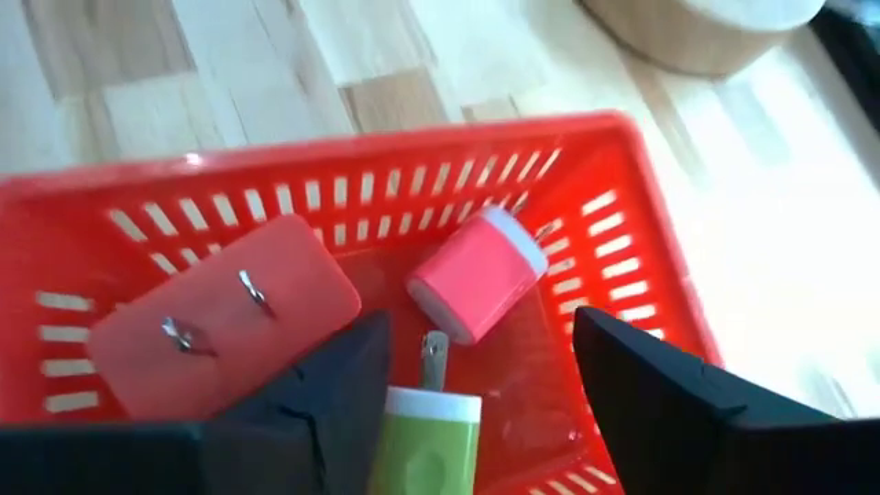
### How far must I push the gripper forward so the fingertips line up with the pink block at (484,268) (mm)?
26 mm

